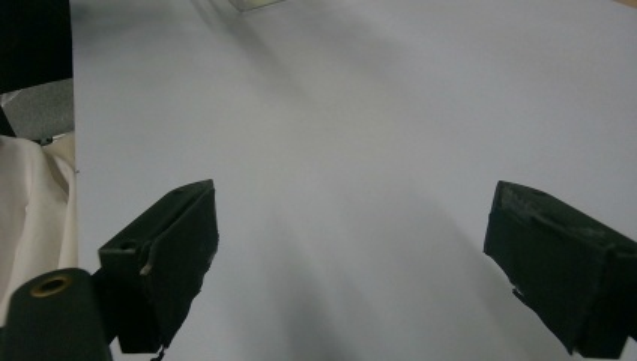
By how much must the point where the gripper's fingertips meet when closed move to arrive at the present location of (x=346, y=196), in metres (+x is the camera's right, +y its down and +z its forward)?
(0.008, 0.003, 0.080)

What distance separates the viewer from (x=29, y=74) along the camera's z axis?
109.1 centimetres

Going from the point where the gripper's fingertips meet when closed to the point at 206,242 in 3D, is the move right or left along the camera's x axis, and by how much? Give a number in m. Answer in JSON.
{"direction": "left", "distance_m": 0.038}

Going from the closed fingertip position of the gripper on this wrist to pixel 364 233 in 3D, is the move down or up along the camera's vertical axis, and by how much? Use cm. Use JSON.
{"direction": "down", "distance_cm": 2.2}

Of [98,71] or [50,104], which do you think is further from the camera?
[50,104]

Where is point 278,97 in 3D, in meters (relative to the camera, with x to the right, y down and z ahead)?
(-0.031, -0.066, 0.260)

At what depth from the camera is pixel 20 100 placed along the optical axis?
4.324ft

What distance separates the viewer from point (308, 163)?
212 millimetres

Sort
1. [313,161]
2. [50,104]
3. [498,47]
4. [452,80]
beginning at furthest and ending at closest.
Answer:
[50,104] → [498,47] → [452,80] → [313,161]

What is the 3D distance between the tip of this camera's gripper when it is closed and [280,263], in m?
0.073

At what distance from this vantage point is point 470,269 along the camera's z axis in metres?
0.158

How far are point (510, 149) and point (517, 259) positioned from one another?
15.1cm

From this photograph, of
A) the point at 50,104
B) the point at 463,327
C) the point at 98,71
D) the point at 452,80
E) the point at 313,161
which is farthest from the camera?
the point at 50,104

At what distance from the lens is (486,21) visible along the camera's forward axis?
0.316 m

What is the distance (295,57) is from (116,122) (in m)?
0.158

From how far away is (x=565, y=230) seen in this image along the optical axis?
0.219ft

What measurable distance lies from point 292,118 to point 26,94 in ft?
5.368

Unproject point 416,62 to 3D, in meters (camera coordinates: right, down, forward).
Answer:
(0.085, -0.101, 0.279)

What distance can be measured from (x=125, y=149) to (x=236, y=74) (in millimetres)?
111

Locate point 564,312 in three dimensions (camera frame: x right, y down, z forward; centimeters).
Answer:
(5.2, 2.8, 6.8)

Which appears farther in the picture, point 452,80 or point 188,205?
point 452,80

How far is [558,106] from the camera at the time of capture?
23.0cm

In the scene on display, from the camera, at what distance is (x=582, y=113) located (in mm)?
223

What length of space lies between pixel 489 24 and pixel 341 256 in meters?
0.281

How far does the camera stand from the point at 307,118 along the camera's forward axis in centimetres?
24.1

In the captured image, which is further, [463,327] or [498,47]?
[498,47]

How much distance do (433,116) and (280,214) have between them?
130mm
